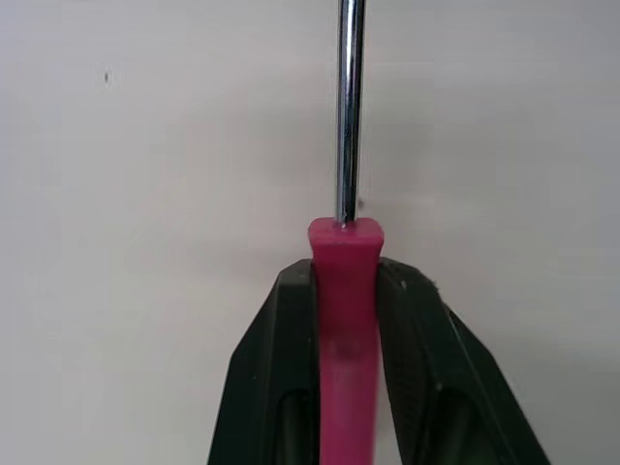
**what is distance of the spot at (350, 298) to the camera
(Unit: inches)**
3.6

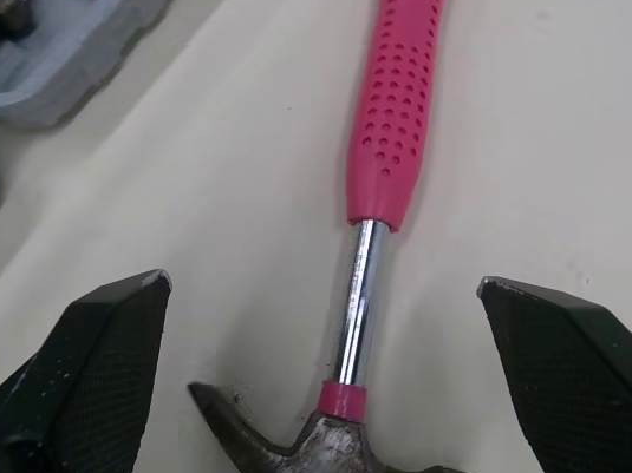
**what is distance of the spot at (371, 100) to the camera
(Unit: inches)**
5.4

